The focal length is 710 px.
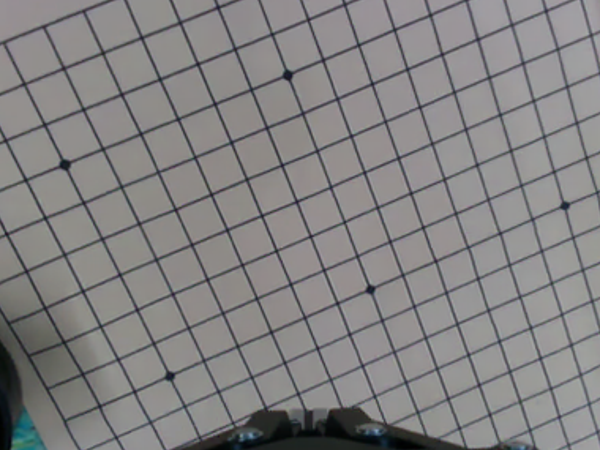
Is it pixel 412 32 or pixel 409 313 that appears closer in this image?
pixel 412 32

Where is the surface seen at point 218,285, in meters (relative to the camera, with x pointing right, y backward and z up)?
(-0.050, -0.437, -0.037)

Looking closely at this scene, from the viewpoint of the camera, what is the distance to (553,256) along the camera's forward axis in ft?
1.527

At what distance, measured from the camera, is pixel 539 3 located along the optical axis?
42.8cm

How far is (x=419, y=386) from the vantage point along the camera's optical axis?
47.1cm

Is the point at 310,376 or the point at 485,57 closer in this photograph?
the point at 485,57

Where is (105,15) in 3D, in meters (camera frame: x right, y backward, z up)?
(-0.106, -0.394, 0.114)

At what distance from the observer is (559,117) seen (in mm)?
445

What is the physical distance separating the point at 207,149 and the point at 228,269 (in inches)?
2.91

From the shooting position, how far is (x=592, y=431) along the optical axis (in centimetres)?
49.8

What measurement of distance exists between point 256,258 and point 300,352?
69 millimetres

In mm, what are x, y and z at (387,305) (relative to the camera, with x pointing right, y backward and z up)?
(56, -455, -52)

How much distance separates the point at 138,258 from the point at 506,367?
25.2 cm

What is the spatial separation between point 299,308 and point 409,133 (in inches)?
5.05

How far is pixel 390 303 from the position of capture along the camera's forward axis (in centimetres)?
45.6

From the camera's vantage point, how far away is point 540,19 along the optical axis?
16.93 inches

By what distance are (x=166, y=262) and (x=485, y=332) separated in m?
0.213

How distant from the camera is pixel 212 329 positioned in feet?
1.450

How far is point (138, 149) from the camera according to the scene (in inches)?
16.23
